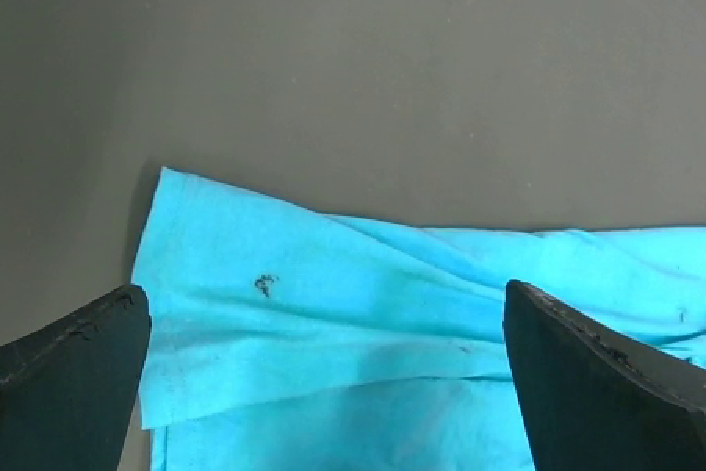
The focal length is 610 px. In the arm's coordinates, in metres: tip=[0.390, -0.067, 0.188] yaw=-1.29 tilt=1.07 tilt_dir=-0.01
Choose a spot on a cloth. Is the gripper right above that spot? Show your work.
Cloth: at (331, 398)
Going straight down, the gripper lands at: (175, 301)
Offset right in the image ≈ 0.085 m
Offset up in the image ≈ -0.052 m
Image right, in the arm's axes = (cos(yaw), sin(yaw)) = (cos(-1.29), sin(-1.29)) = (0.277, -0.961)
Image up, in the arm's axes = (-sin(yaw), cos(yaw)) = (0.961, 0.277)
Move = offset right × image right + offset up × image up = 0.085 × (0.277, -0.961) + (-0.052) × (0.961, 0.277) = (-0.026, -0.096) m
New position = tip + move = (0.390, -0.067) + (-0.026, -0.096) = (0.364, -0.163) m
Length of the move = √((-0.026)² + (-0.096)²) = 0.099 m
Lined up (within 0.02 m)? 0.099 ≥ 0.02, so no
